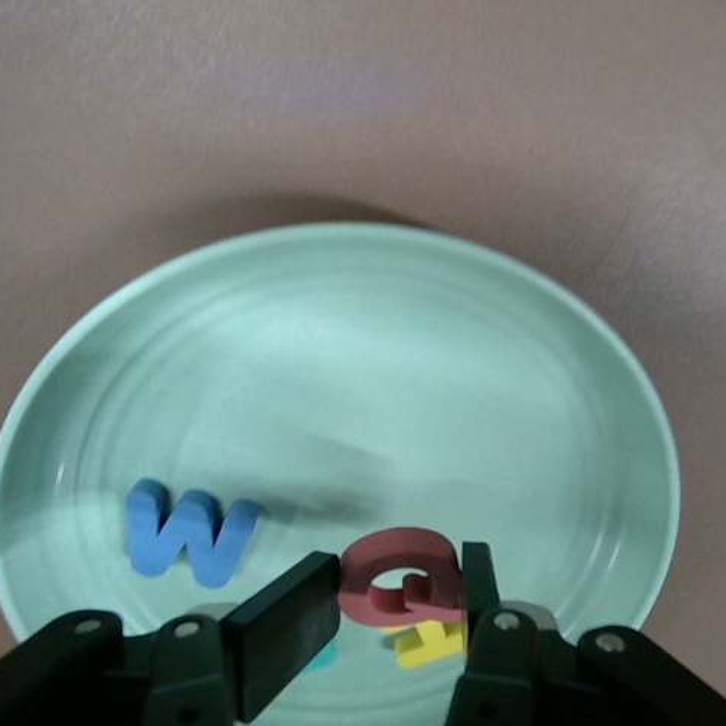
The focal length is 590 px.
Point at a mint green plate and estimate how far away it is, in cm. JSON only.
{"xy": [360, 378], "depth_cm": 17.7}
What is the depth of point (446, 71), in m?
0.15
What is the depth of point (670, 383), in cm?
19.7
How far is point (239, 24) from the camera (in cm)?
14.1
